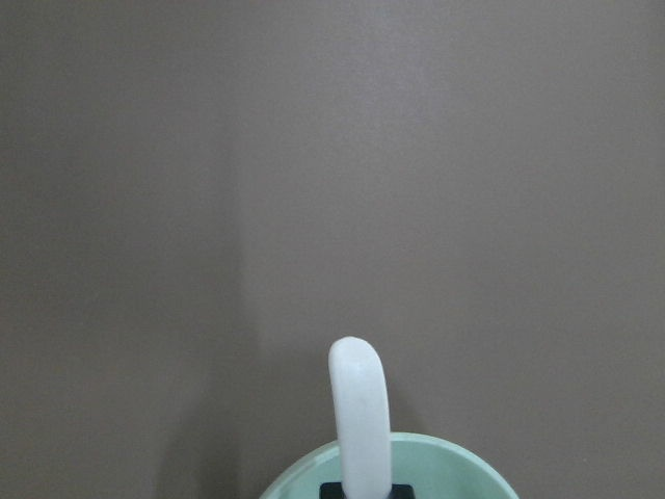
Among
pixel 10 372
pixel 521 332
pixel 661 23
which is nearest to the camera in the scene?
pixel 10 372

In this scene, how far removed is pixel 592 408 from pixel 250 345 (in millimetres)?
199

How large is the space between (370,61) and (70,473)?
250 millimetres

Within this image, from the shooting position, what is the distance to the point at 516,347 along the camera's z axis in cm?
26.9

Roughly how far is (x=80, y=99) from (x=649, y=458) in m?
0.366

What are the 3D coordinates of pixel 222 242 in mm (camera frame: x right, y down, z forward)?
(-54, -5, 237)

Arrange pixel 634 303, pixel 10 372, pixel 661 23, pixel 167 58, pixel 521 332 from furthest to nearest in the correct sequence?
pixel 661 23 > pixel 634 303 > pixel 521 332 > pixel 167 58 > pixel 10 372

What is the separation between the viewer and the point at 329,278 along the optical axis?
24.8cm

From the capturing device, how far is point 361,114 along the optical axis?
26.3 centimetres

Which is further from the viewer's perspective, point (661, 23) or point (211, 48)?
point (661, 23)

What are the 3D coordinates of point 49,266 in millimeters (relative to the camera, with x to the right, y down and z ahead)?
(-127, 6, 217)

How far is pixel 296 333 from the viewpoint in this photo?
240mm

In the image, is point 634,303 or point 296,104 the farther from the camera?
point 634,303

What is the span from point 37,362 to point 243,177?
0.125m

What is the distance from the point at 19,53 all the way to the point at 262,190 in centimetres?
12.9

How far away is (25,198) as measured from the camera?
0.715 feet

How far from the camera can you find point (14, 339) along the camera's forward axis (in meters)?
0.210

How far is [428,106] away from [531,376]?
16.2 centimetres

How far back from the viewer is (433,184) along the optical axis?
26.9 cm

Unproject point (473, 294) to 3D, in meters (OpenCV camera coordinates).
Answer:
(0.077, 0.023, 0.266)

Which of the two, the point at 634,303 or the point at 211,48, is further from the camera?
the point at 634,303

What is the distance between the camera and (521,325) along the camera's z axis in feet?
0.890

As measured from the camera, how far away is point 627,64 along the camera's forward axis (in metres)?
0.314
